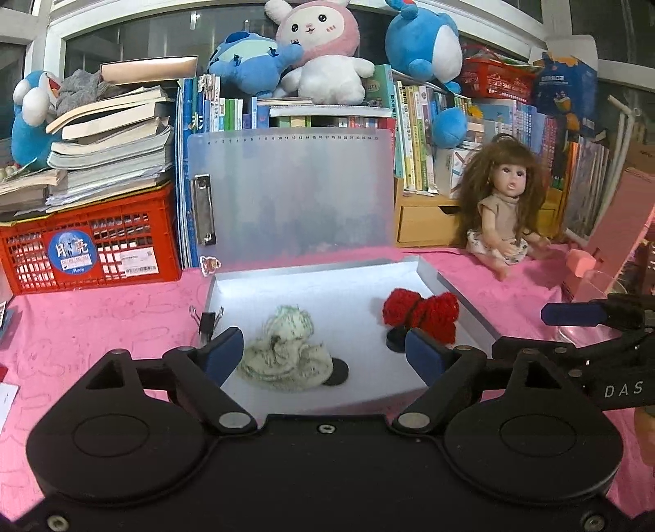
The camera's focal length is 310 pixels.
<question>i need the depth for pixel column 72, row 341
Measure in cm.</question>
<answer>27.9 centimeters</answer>
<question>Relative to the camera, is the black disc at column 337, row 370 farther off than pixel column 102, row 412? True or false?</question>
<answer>true</answer>
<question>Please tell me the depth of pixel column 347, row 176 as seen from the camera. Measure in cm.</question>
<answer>47.0 centimeters</answer>
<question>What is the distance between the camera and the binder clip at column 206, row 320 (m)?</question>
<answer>0.298 meters</answer>
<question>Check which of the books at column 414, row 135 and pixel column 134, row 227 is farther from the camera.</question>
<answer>the books at column 414, row 135</answer>
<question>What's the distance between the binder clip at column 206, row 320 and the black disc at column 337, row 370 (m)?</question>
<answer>0.143 meters</answer>
